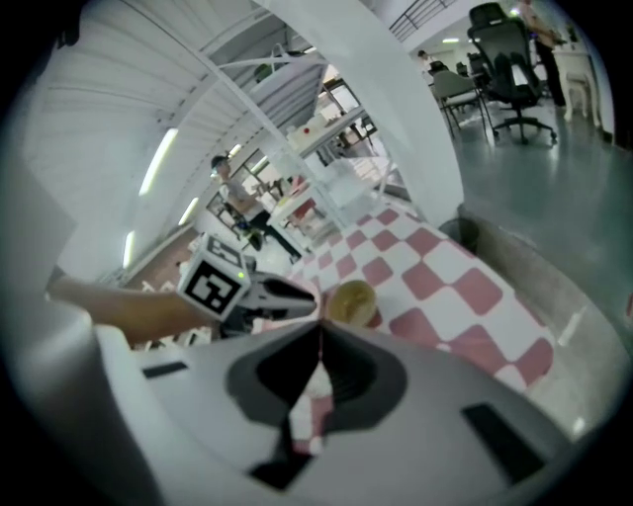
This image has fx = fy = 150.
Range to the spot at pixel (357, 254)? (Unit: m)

0.463 m

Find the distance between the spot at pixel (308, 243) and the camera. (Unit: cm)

238.4 cm

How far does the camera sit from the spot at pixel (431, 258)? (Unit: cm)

28.7 cm

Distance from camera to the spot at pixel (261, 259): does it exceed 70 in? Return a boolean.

true

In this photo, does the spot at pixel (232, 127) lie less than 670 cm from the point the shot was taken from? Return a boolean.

true

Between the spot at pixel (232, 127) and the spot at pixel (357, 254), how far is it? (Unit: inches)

179.8 in

